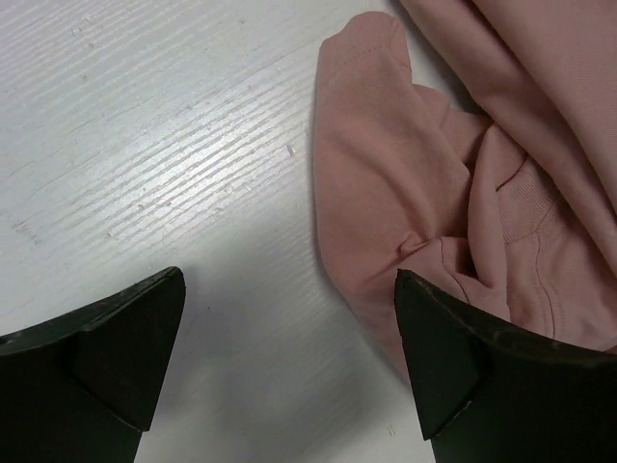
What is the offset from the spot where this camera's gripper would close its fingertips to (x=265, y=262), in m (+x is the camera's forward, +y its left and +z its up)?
(0.030, 0.012, 0.004)

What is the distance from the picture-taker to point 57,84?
15.9cm

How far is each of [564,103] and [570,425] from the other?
0.144 m

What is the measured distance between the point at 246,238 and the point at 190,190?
3.4 cm

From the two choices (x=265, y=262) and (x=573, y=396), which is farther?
(x=265, y=262)

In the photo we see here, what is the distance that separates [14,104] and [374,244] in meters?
0.167

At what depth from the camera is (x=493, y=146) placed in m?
0.181

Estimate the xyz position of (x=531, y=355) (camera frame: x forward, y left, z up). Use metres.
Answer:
(0.065, -0.040, -0.021)

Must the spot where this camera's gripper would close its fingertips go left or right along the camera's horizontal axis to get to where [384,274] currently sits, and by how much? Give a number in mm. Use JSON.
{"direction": "right", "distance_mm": 44}

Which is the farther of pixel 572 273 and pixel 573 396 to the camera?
pixel 572 273

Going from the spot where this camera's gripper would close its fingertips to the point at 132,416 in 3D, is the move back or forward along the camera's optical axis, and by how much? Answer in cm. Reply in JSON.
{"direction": "back", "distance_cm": 4.4}

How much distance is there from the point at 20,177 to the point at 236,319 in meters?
0.110

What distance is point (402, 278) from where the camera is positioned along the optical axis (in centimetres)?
13.8

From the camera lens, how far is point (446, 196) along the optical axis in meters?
0.182

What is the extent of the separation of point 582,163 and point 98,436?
0.199m

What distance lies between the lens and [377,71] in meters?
0.161

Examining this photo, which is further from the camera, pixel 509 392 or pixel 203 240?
pixel 203 240

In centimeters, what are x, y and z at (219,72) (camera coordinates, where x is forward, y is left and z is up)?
(17.3, 3.8, 7.5)

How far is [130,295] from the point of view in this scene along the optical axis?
11.0 centimetres

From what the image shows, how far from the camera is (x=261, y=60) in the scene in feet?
0.582

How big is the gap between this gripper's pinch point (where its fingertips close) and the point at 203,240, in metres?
0.048

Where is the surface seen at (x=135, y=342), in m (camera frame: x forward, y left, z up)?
(0.107, 0.047, -0.031)

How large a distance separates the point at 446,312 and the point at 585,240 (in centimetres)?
12.2

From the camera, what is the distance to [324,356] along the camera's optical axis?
7.37 inches

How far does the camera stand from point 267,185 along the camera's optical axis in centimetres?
17.9
